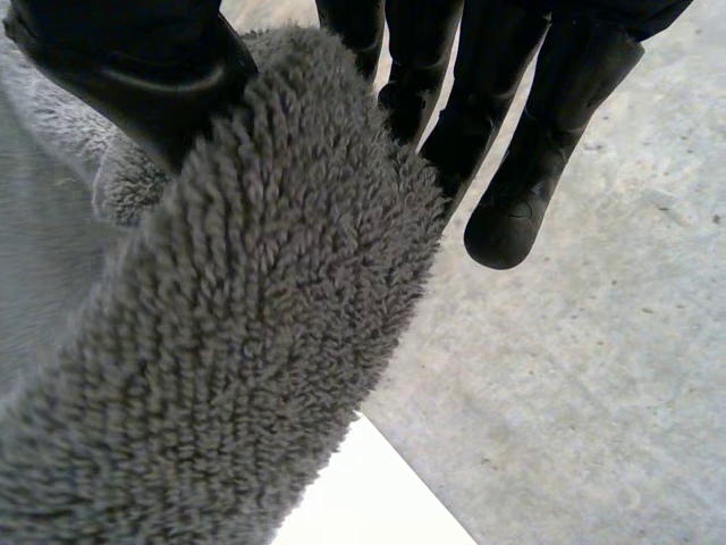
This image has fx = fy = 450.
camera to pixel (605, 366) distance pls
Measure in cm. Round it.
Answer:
66 cm from the camera.
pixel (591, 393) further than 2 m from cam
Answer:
no
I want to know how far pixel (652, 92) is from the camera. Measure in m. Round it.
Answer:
It's about 0.64 m away.
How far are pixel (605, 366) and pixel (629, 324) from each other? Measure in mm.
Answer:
Estimated: 71 mm.
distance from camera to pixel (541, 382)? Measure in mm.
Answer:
The depth is 691 mm.
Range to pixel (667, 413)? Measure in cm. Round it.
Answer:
The depth is 63 cm.
